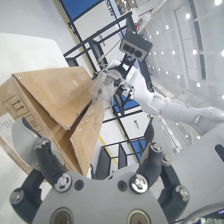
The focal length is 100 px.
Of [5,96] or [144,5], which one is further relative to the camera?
[144,5]

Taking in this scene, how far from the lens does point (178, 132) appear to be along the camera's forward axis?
456.9cm

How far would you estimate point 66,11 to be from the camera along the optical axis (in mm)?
2211

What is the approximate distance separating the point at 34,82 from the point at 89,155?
7.75 inches

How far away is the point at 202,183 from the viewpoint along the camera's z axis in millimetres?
291

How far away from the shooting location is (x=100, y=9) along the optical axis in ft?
7.18

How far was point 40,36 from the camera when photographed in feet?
4.24

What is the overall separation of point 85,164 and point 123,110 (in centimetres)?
94.2

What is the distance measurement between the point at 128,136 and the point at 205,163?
339.1cm

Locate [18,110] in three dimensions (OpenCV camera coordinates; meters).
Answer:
(-0.157, -0.003, 0.150)

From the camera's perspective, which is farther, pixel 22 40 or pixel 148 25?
pixel 148 25

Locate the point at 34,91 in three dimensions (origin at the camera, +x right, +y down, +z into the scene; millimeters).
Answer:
(-124, -34, 148)

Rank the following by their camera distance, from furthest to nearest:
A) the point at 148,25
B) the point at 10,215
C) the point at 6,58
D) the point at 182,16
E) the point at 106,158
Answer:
the point at 148,25 > the point at 182,16 > the point at 106,158 > the point at 6,58 > the point at 10,215

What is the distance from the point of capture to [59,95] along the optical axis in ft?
0.65

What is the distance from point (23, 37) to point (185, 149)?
774mm

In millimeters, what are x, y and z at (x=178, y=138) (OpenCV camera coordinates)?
(2796, 1127, 4487)

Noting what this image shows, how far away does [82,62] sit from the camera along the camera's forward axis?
8.117 ft

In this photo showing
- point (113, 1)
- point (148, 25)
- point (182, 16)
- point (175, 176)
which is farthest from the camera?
point (148, 25)

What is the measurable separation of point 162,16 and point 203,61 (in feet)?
8.03

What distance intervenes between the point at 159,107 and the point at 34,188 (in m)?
0.57

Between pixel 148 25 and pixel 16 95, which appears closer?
pixel 16 95

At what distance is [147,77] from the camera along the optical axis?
91.8 cm

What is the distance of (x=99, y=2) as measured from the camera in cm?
212.0
